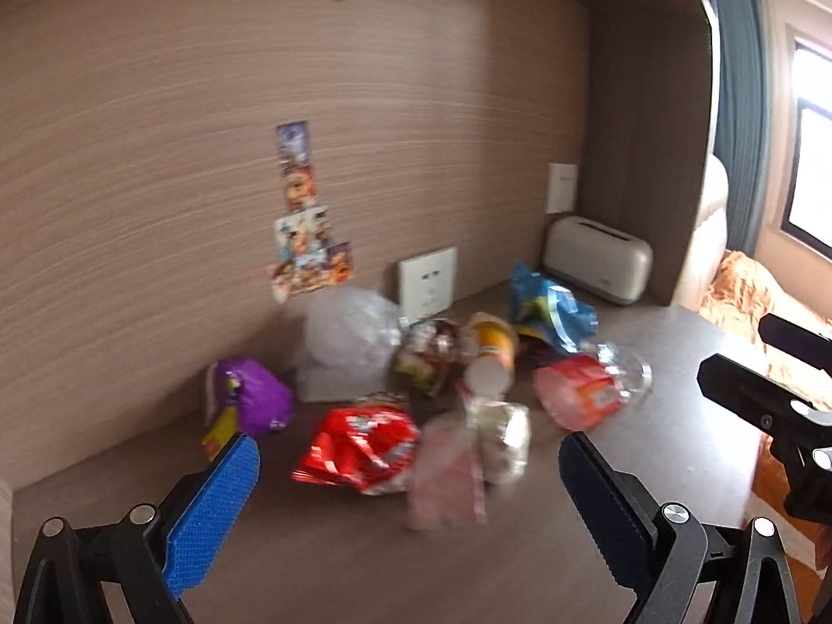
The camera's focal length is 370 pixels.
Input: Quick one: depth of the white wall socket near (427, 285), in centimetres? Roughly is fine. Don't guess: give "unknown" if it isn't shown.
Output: About 43 cm from the camera.
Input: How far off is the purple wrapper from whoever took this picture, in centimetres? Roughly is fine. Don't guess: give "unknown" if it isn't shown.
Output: Estimated at 25 cm.
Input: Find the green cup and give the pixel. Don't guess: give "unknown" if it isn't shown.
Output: unknown
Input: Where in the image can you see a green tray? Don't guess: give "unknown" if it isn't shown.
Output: unknown
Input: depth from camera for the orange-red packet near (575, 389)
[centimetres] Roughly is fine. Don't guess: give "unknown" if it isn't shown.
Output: Somewhere near 29 cm.
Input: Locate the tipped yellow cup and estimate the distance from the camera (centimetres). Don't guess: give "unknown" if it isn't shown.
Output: (491, 356), 29 cm
